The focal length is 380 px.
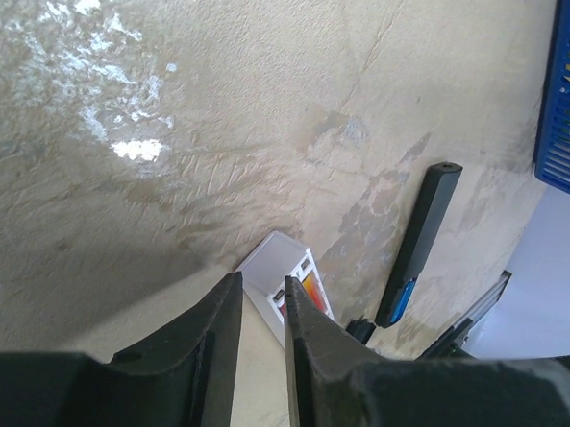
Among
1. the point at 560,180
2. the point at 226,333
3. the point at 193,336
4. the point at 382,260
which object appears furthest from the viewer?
the point at 560,180

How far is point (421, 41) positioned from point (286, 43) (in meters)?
0.096

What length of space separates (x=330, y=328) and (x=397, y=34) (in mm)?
149

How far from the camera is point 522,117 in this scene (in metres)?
0.375

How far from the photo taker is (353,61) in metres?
0.164

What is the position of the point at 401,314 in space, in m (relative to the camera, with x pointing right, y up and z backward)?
(0.104, -0.091, -0.334)

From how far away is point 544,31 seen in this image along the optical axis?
31.3cm

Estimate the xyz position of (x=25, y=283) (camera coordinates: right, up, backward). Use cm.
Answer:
(-7.5, -2.0, -10.7)

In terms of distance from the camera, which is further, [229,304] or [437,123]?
[437,123]

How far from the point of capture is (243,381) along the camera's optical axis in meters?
0.216

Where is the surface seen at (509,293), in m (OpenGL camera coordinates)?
(0.474, -0.168, -0.781)

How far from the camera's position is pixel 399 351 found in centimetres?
43.9

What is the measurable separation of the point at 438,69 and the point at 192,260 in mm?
177

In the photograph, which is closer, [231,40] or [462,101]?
[231,40]

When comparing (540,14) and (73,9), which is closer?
(73,9)

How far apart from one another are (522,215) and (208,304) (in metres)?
0.655

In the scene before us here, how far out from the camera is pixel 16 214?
9.8cm

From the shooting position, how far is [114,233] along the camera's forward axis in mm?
120

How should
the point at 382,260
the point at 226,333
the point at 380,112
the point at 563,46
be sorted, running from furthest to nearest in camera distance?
the point at 563,46
the point at 382,260
the point at 380,112
the point at 226,333

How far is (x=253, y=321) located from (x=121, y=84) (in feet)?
0.442

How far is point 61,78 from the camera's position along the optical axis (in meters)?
0.092

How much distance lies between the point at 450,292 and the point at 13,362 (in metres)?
0.523

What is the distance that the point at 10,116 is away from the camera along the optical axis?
8.8 centimetres
